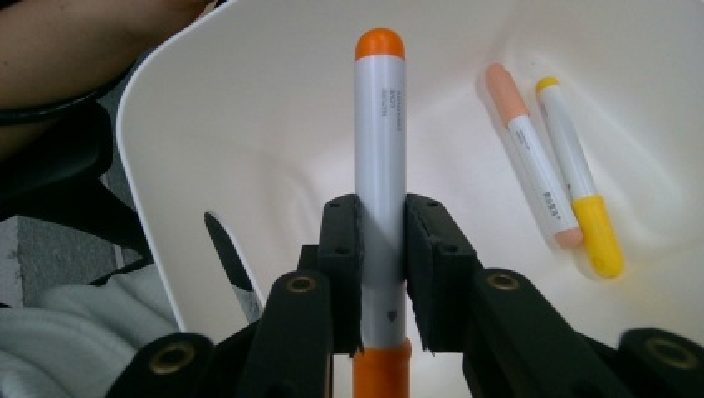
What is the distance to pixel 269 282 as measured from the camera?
187 mm

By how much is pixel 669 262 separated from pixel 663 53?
0.399ft

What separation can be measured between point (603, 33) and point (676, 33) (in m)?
0.038

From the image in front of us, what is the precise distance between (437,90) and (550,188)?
3.98 inches

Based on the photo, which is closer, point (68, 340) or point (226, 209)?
point (226, 209)

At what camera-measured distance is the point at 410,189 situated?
251mm

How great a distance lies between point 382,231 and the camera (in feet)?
0.297

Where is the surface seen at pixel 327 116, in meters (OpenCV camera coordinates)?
(-0.015, -0.053, 0.231)

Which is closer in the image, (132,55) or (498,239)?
(498,239)

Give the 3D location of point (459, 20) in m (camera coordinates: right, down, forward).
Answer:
(0.066, -0.110, 0.220)

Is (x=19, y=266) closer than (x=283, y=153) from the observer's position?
No

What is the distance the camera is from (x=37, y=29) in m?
0.244

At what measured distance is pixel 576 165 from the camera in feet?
0.750

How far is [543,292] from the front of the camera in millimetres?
222

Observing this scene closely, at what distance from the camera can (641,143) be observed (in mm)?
227

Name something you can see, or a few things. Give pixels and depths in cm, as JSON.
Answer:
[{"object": "peach marker", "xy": [532, 156], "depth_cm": 23.5}, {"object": "orange-capped marker", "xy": [381, 166], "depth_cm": 8.8}, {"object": "yellow marker", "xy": [578, 188], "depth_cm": 22.3}]

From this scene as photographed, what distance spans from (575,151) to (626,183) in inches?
1.45

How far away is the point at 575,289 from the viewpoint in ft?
0.722
